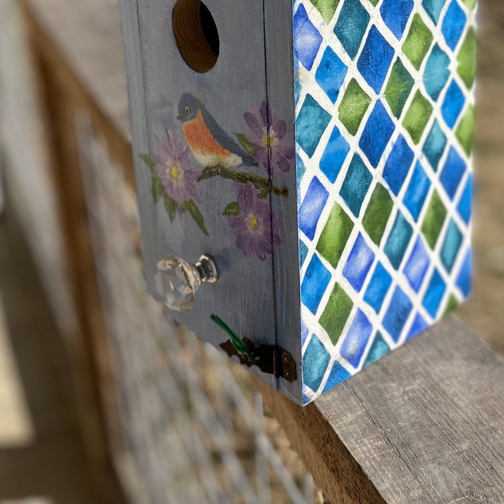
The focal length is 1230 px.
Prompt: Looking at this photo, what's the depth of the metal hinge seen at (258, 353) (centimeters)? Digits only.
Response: 58

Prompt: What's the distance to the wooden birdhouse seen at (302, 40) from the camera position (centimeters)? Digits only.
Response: 51

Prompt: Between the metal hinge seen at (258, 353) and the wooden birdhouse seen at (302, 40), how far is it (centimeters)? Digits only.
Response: 16

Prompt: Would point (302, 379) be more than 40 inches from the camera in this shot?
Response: no

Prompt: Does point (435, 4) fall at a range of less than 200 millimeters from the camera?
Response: no

